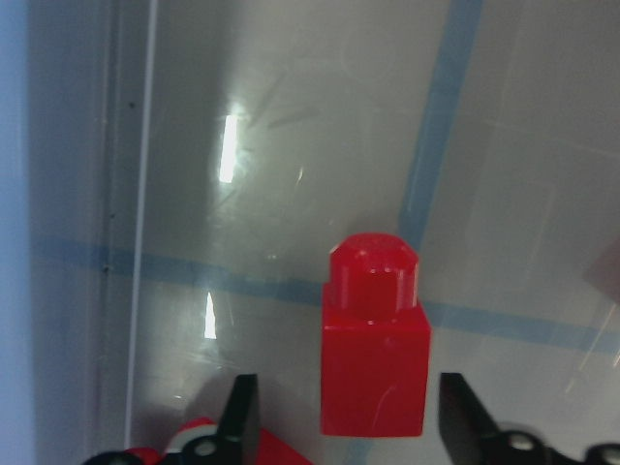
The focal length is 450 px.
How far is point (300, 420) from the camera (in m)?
0.181
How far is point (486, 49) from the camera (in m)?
0.136
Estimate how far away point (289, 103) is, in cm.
14.2
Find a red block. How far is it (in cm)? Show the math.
Location: (375, 324)
Edges: (323, 335), (429, 335)
Apparent span = 429 − 323 = 106 px
True span ≈ 3.0 cm
Depth = focal length × true span / apparent span = 450 × 3.0 / 106 = 12.7 cm
